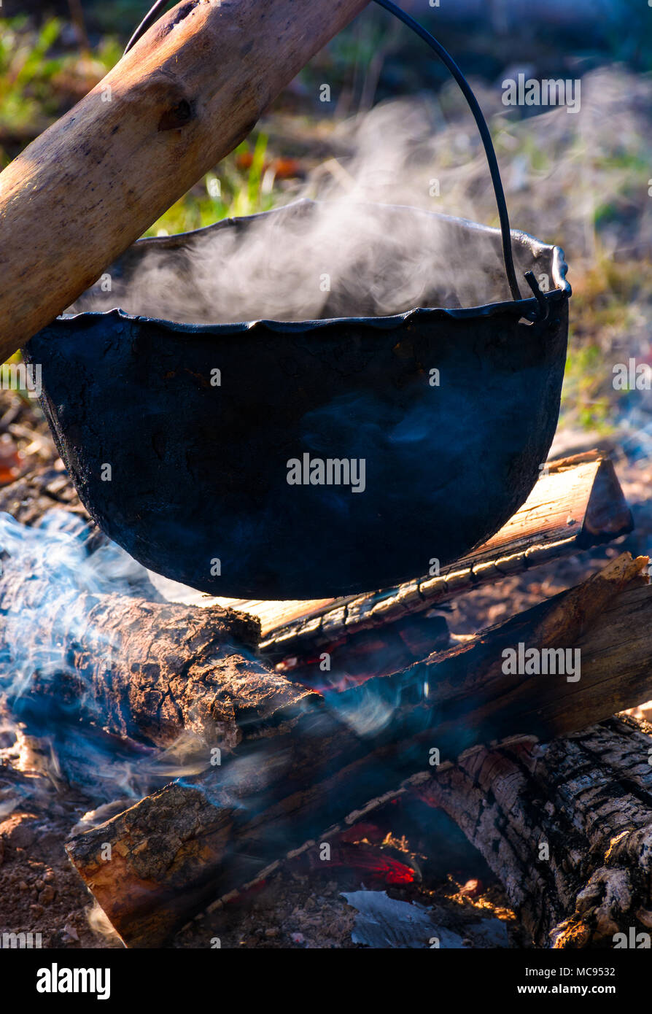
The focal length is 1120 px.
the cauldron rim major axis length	271 millimetres
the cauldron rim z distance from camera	588 millimetres
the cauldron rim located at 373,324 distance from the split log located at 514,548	306 millimetres
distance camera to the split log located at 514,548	842 millimetres
